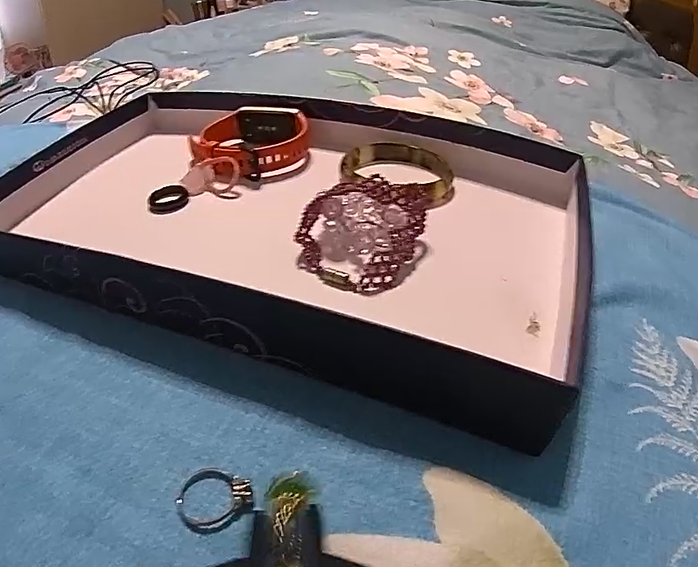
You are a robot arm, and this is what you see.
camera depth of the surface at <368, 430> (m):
0.146
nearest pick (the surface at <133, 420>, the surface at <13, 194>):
surface at <133, 420>
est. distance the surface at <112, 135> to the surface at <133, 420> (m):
0.249
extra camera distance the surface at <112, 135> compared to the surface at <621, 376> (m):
0.148
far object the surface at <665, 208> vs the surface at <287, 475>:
surface at <665, 208>
